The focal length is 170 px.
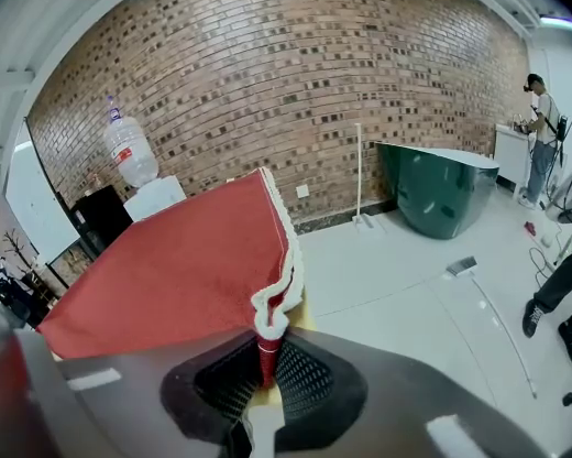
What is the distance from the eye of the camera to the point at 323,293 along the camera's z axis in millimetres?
961

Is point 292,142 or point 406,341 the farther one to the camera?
point 292,142

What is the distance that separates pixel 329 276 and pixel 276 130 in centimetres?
105.5

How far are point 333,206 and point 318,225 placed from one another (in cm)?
21.2

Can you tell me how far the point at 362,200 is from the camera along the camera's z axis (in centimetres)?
144.1

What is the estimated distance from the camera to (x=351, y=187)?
4.488ft

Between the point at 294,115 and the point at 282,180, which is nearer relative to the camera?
the point at 294,115

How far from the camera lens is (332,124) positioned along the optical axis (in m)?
1.103

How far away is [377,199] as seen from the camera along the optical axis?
1452mm

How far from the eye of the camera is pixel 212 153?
1.093m

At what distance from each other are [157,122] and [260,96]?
2.433 feet

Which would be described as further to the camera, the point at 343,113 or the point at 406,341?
the point at 343,113

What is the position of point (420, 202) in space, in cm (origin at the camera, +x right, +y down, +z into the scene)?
(94.0, -20.5, 100.9)

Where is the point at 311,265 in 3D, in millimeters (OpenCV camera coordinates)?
(189, 265, 1181)

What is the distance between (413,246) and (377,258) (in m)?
0.315

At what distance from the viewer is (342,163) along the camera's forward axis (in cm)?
125.6

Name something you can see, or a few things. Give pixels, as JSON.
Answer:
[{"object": "cloth", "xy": [175, 275]}]

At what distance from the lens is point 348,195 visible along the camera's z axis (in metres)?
1.401
